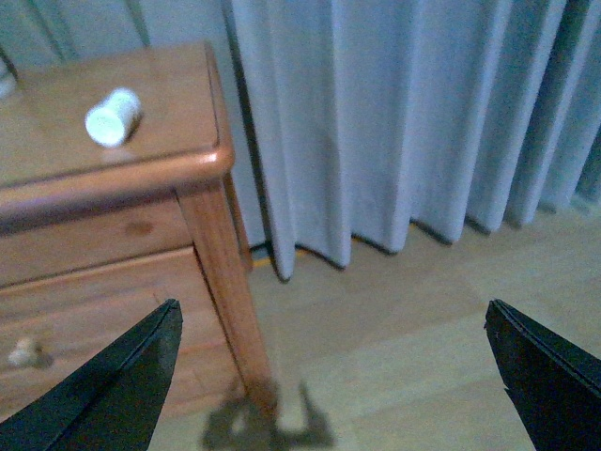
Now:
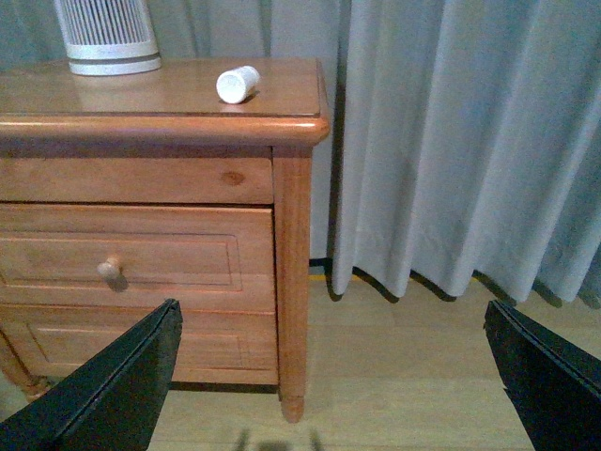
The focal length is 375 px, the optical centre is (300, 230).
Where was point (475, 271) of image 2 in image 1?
[411, 220]
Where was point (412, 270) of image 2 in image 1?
[353, 235]
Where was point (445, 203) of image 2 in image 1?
[371, 164]
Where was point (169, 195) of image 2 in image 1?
[69, 263]
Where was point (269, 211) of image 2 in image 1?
[190, 251]
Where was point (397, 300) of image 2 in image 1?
[344, 268]
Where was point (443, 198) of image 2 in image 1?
[368, 160]
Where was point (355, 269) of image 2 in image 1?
[297, 247]
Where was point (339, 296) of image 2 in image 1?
[288, 279]
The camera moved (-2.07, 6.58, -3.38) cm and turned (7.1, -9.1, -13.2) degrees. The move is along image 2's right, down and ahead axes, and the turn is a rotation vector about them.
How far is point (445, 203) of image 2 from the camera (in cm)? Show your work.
Match in image 1: (371, 164)
Lens distortion: small
With the camera's turn undone = (371, 164) rotated by (-7.1, 9.1, 13.2) degrees = (442, 234)
Disparity in y = 234 − 203 = 31 px
Pixels from centre = 234 − 230 = 4 px
Depth = (focal length × move down − pixels from centre × move ahead) ÷ disparity = (375 × 6.58 − 4 × (-3.38)) ÷ 31 = (2467.5 − (-13.52)) ÷ 31 = 2481.02 ÷ 31 = 80.0 cm
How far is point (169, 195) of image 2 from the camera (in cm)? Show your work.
Match in image 1: (69, 263)
Lens distortion: small
With the camera's turn undone = (69, 263) rotated by (-7.1, 9.1, 13.2) degrees = (136, 262)
Disparity in y = 262 − 195 = 67 px
Pixels from centre = 262 − 230 = 32 px
Depth = (focal length × move down − pixels from centre × move ahead) ÷ disparity = (375 × 6.58 − 32 × (-3.38)) ÷ 67 = (2467.5 − (-108.16)) ÷ 67 = 2575.66 ÷ 67 = 38.4 cm
